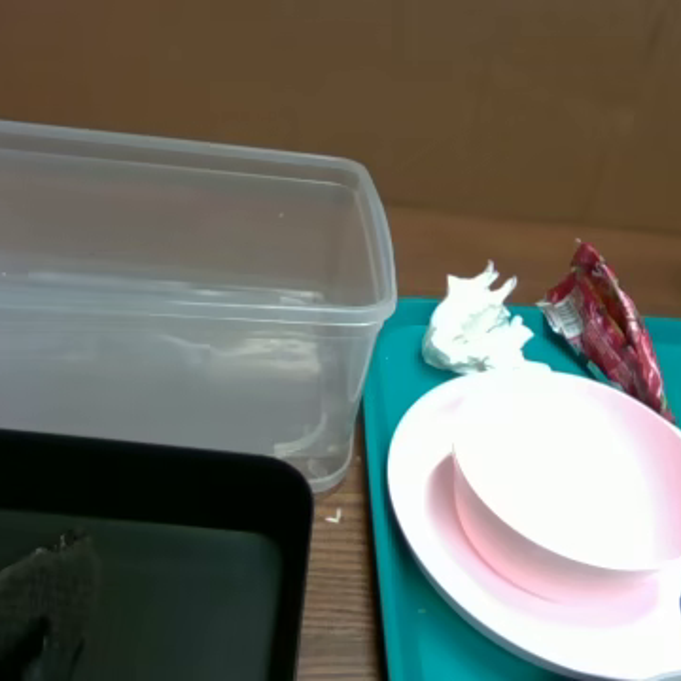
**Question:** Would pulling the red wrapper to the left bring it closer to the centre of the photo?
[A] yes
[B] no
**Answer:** A

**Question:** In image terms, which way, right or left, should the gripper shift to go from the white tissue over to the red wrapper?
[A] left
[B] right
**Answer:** B

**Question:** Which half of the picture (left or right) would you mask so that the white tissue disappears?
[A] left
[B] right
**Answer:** B

